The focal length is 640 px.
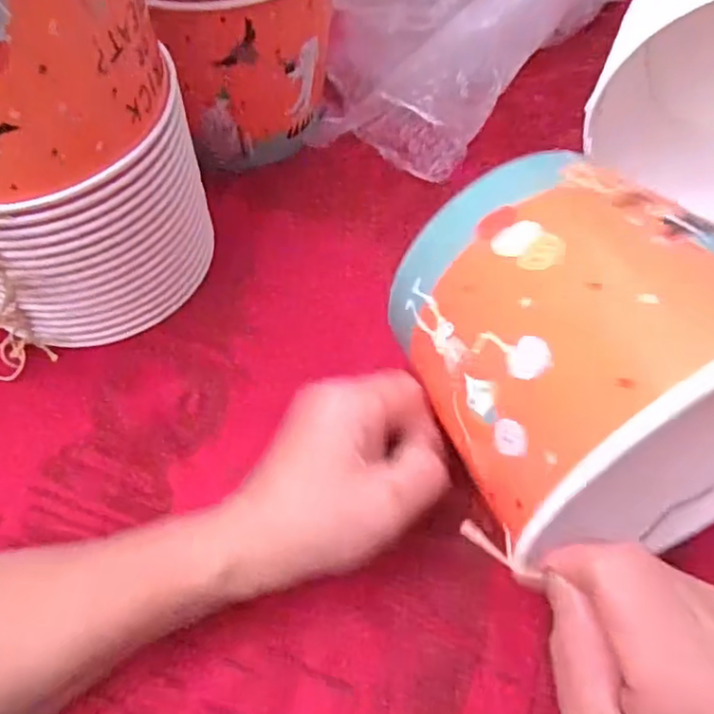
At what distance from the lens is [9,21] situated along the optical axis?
230 millimetres

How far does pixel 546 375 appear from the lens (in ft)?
0.786

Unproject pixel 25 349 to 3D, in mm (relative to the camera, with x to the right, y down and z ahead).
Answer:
(-211, -5, 375)

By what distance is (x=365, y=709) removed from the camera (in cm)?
29.0

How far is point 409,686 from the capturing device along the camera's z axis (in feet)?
0.973

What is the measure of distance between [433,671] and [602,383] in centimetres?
16.1

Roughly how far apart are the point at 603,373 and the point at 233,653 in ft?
0.676

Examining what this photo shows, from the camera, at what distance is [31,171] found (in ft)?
0.915

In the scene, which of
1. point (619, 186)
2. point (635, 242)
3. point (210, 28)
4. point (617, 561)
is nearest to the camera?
point (617, 561)

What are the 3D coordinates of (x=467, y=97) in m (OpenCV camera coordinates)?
(0.067, -0.165, 0.416)

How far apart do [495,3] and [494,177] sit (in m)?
0.216

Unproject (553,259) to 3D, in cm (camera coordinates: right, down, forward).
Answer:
(7.2, -3.8, 25.6)

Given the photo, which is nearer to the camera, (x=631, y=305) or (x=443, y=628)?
(x=631, y=305)

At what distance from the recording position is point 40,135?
0.267m

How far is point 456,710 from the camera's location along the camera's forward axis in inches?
11.58

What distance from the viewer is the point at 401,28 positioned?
484 mm

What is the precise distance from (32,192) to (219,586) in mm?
204

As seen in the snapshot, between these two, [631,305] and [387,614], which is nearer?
[631,305]

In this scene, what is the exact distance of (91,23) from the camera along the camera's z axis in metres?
0.258

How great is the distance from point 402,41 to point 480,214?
0.872 ft

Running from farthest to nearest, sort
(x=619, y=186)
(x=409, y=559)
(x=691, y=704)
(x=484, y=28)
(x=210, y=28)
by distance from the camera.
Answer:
(x=484, y=28), (x=210, y=28), (x=409, y=559), (x=619, y=186), (x=691, y=704)

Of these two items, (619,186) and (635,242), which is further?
(619,186)

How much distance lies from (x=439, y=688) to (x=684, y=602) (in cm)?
12.5
